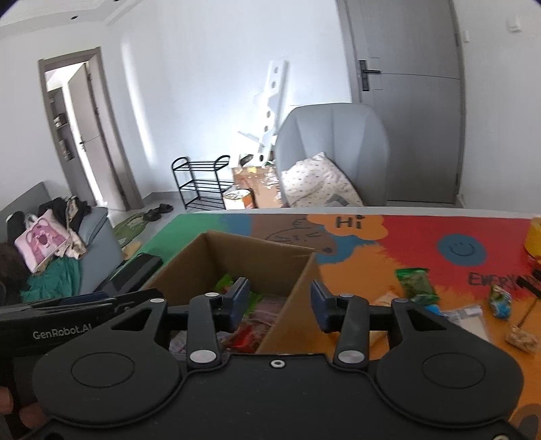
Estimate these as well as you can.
depth of the point at (x=85, y=116) (m) ... 2.18
depth of the point at (x=235, y=95) (m) ... 1.86
depth of the point at (x=216, y=86) (m) ... 1.87
depth of the point at (x=247, y=13) (m) ... 1.45
depth of the point at (x=286, y=75) (m) ... 1.66
depth of the point at (x=104, y=120) (m) ... 2.17
